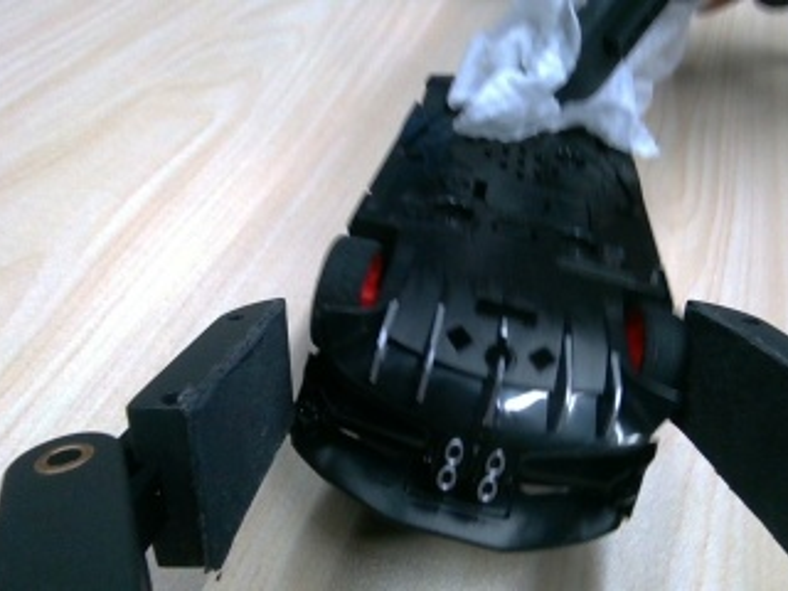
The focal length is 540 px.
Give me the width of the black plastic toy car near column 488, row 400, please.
approx. 5.9cm
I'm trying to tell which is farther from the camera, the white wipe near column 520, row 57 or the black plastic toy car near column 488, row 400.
the white wipe
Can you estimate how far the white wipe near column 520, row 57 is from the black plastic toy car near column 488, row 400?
approx. 9.8cm
